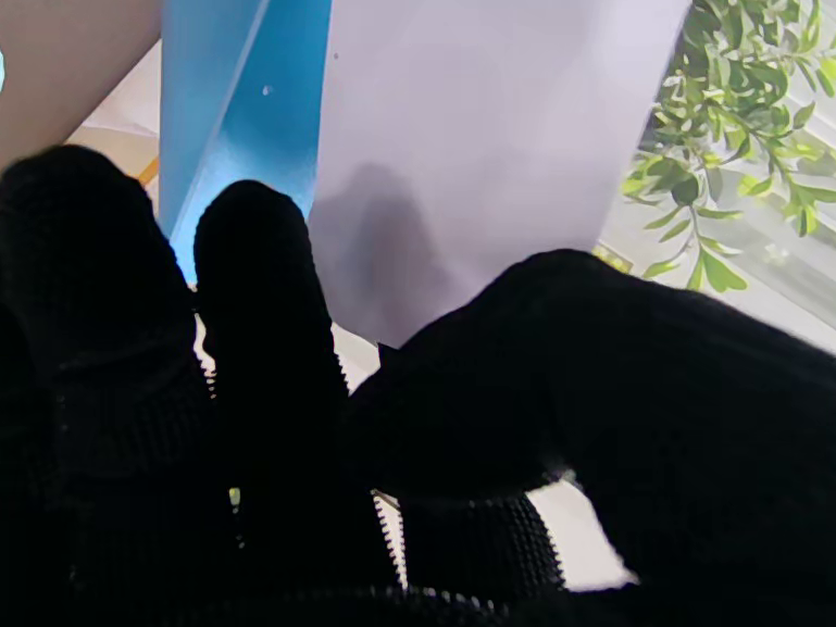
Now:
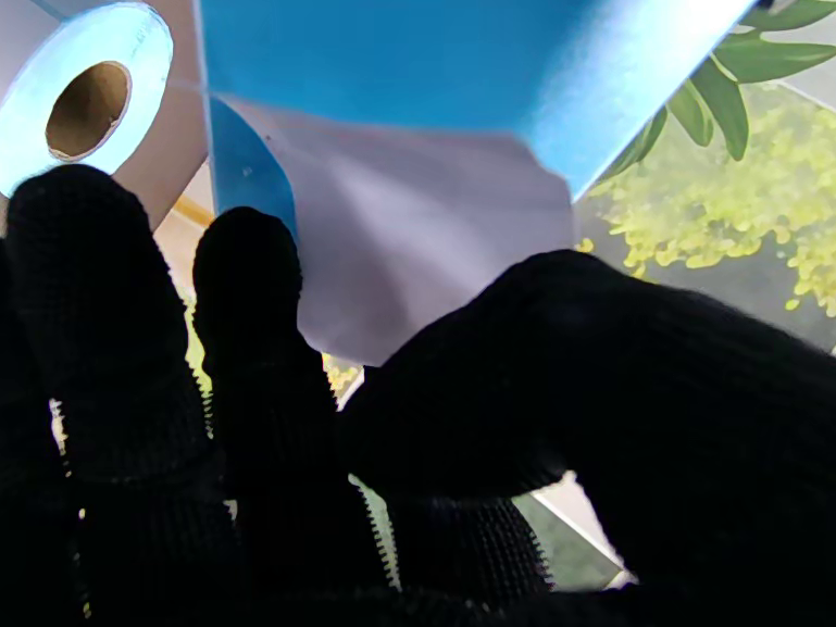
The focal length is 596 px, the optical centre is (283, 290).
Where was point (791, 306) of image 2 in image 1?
hidden
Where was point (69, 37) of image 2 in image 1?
out of view
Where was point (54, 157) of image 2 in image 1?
out of view
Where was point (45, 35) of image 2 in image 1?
out of view
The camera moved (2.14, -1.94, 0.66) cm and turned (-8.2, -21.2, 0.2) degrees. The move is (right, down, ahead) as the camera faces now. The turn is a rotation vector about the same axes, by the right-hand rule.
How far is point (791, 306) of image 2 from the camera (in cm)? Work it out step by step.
Same point in image 1: hidden, so can't triangulate
Depth ≈ 34.7 cm
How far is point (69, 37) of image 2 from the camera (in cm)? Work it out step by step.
Same point in image 1: out of view, so can't triangulate
Depth ≈ 18.3 cm
